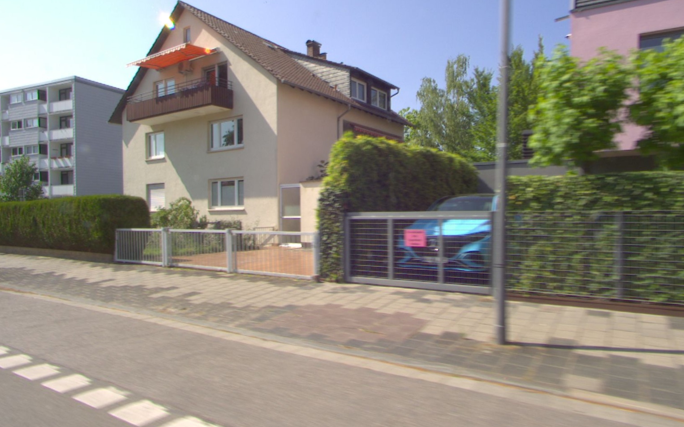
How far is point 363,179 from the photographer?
9.05 m

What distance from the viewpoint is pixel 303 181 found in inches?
816

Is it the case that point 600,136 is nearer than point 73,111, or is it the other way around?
point 600,136

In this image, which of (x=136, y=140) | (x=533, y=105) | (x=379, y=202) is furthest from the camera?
(x=136, y=140)

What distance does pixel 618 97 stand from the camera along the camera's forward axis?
22.1 feet

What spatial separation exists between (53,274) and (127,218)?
2480 millimetres

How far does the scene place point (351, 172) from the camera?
29.4 ft

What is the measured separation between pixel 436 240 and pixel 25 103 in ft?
176

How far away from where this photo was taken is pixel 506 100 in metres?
4.92

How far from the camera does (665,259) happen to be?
5846 mm

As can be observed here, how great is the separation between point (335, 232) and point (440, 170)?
4752mm

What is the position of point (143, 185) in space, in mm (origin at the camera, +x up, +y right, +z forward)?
(1520, -11334, 25536)

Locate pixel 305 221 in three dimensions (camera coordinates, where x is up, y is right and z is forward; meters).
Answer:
(-0.33, -1.51, 18.42)

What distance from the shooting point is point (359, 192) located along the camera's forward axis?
906 cm

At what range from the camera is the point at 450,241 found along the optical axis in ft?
26.9

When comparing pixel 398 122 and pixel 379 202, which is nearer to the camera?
pixel 379 202

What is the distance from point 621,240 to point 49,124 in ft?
171

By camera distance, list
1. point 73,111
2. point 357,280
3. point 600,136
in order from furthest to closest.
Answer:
point 73,111
point 357,280
point 600,136

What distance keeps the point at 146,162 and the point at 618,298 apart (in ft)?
81.0

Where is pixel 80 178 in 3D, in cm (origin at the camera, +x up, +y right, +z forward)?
(332, -2544, 4374)

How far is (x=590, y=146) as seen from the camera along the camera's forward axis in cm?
659

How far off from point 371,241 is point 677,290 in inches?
209
